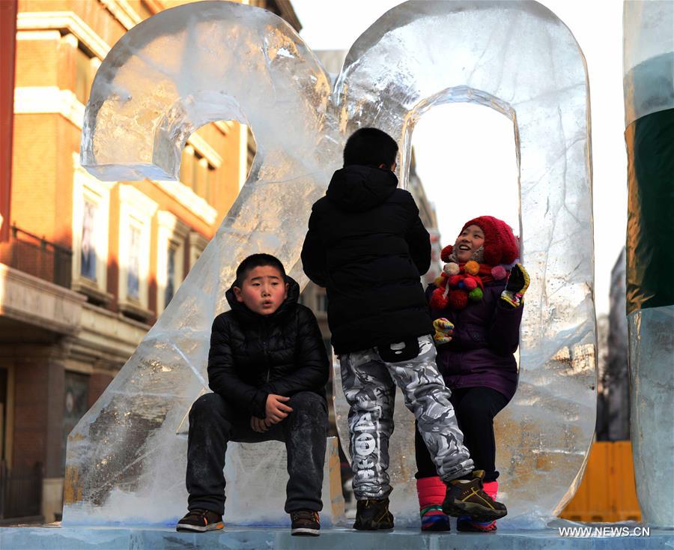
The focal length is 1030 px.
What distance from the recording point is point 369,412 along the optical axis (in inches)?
169

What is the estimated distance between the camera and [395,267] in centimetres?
427

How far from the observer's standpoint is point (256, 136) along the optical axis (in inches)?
215

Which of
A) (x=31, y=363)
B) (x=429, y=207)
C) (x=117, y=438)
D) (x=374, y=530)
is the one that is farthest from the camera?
(x=429, y=207)

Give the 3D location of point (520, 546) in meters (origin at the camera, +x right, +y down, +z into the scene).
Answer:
(0.72, 1.07, 4.07)

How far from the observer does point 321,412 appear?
434 centimetres

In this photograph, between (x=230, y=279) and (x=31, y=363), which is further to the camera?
(x=31, y=363)

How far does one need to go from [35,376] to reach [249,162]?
18.9 m

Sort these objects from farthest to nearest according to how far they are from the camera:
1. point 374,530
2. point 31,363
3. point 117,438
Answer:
1. point 31,363
2. point 117,438
3. point 374,530

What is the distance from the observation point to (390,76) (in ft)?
17.4

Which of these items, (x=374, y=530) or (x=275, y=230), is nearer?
(x=374, y=530)

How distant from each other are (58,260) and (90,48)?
16.0 feet

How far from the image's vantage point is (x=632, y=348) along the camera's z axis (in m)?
5.22

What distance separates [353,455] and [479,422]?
22.6 inches

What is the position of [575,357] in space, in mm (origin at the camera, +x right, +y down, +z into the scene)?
(1138, 395, 4922)

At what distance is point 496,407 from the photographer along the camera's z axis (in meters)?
4.64

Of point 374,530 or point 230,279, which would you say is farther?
point 230,279

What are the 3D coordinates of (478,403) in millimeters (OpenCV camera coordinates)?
(616, 560, 4500)

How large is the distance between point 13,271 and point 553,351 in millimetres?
13714

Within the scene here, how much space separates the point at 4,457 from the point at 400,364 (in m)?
17.2

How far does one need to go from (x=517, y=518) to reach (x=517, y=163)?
1734 millimetres

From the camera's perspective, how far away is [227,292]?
4621 mm

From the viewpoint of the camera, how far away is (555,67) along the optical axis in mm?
5188
